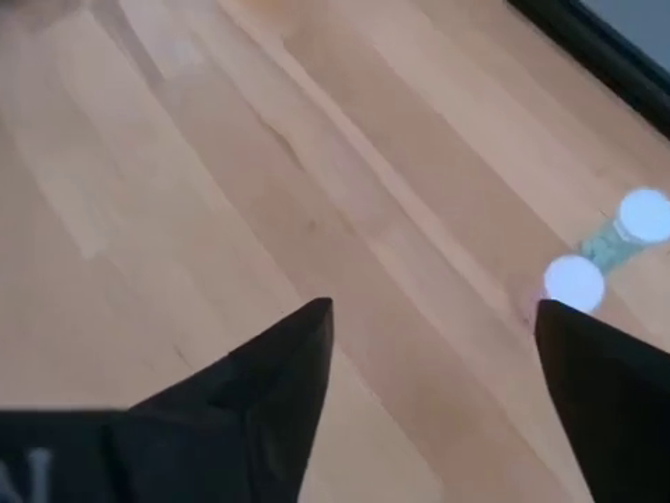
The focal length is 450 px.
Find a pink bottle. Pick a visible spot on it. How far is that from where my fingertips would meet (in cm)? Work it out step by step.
Where the fingertips would meet: pixel (439, 327), depth ≈ 10.9 cm
Pink bottle: pixel (572, 284), depth ≈ 20.1 cm
Ahead = object depth − fingertip depth = 20.1 − 10.9 = 9.2 cm
Right of the fingertips ≈ 6.9 cm
Down from the fingertips ≈ -0.3 cm
Total distance = √(ahead² + right² + down²) = √(9.2² + 6.9² + (-0.3)²) = 11.5 cm
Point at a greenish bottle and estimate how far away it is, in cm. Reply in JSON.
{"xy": [633, 231], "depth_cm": 20.9}
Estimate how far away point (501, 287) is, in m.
0.266
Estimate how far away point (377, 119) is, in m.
0.305
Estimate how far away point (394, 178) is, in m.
0.291
